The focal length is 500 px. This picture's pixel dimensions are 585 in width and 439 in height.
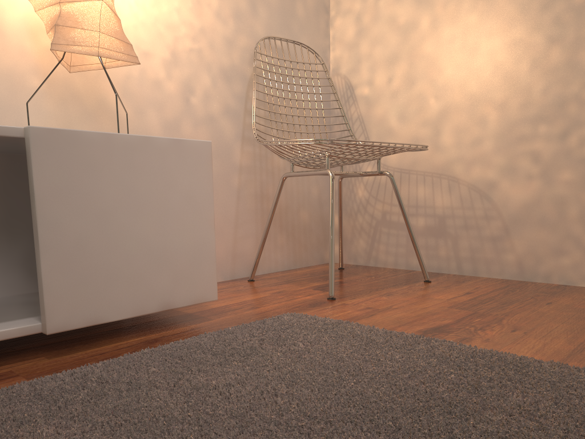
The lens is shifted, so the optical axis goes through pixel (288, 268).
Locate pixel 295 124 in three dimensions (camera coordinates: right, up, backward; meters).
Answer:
(0.02, 0.54, -1.89)

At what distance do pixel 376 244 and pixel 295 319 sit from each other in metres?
1.06

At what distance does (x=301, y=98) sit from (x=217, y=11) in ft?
1.62

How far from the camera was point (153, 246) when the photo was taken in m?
1.12

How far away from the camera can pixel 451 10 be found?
1.82 m

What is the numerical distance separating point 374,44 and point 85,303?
5.29 feet

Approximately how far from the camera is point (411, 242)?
6.69ft

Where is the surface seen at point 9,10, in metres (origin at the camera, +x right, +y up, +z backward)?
(-0.71, 0.65, -1.28)

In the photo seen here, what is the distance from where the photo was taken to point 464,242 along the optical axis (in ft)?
6.18

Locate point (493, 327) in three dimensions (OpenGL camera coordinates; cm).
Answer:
(47, -14, -116)

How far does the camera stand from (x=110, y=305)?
1058mm

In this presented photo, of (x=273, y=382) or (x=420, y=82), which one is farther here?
(x=420, y=82)

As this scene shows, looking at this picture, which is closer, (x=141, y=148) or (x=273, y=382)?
(x=273, y=382)

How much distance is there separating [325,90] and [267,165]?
0.49m

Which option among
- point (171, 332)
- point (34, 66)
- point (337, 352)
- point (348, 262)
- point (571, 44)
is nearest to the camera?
point (337, 352)

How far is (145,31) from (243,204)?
0.66m

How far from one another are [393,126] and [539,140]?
56 cm

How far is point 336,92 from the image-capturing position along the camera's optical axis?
1.99 metres

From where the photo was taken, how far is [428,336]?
110cm

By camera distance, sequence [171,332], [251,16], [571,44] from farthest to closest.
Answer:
[251,16]
[571,44]
[171,332]

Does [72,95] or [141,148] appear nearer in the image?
[141,148]

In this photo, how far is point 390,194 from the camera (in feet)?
6.81

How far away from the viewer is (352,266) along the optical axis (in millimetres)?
2184
